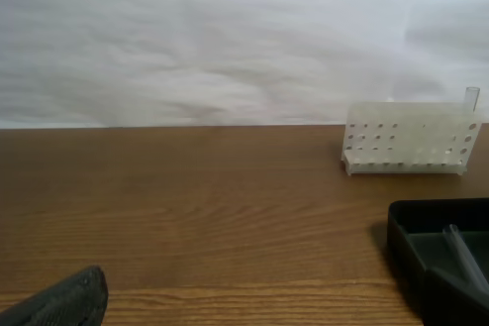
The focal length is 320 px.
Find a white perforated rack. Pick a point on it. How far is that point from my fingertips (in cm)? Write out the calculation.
Where the fingertips would meet: pixel (261, 286), depth ~ 9.7 cm
White perforated rack: pixel (407, 137), depth ~ 45.6 cm
Forward = object depth - fingertip depth = 45.6 - 9.7 = 35.9 cm
Right of the fingertips ~ 20.8 cm
Down from the fingertips ~ -8.0 cm
Straight-line distance = sqrt(forward**2 + right**2 + down**2) = sqrt(35.9**2 + 20.8**2 + (-8.0)**2) = 42.3 cm
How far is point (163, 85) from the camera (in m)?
0.596
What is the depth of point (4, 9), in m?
0.521
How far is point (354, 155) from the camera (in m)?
0.468
